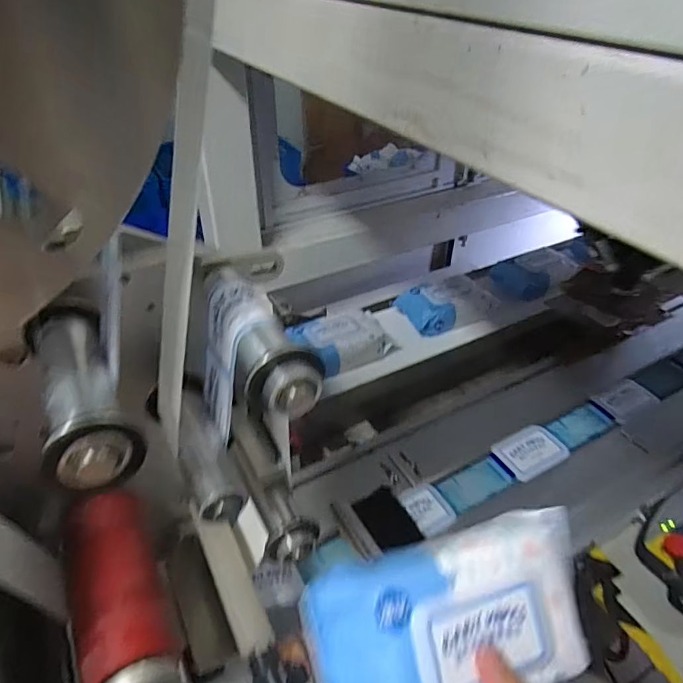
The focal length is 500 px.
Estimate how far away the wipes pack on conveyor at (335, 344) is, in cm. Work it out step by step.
Endpoints: (286, 330), (396, 348)
Actual size: about 19.6 cm
Apparent size = sqrt((396 - 286)^2 + (348 - 330)^2) = 111 px
Distance = focal length * actual size / apparent size = 500 * 19.6 / 111 = 88.3 cm
